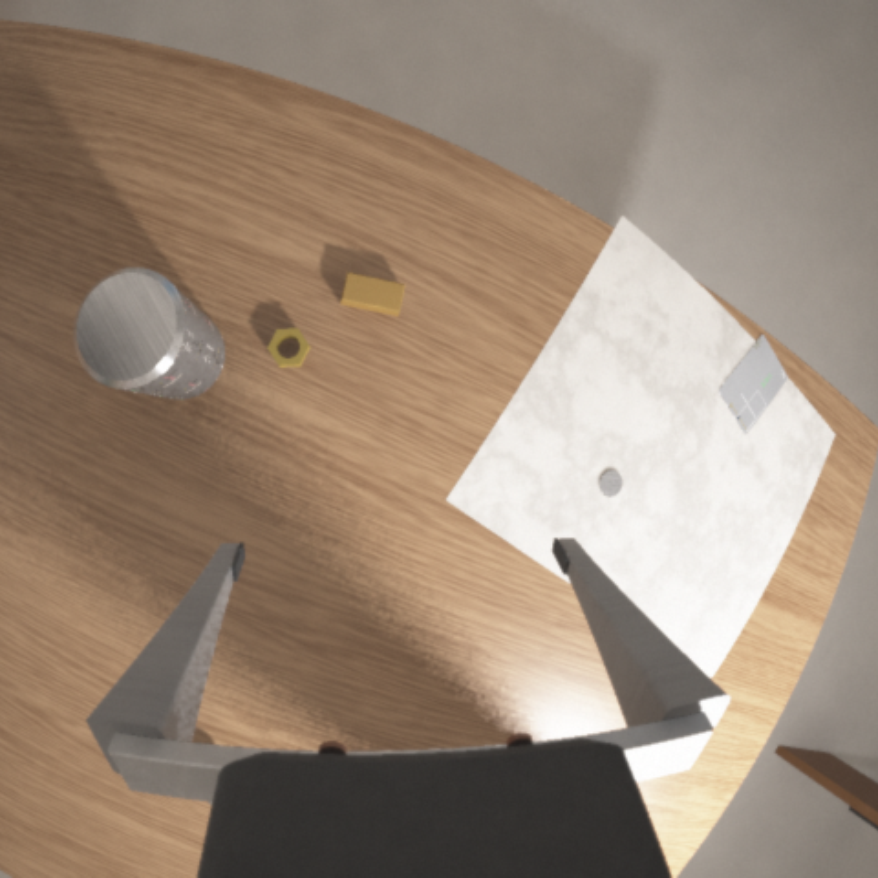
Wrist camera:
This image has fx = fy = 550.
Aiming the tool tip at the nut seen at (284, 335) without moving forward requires 6.9 cm left and 2.1 cm up.
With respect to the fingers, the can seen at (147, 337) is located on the left.
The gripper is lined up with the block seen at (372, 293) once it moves 0.7 cm left and 4.8 cm up.
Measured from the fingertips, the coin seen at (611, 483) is 30.0 cm away.
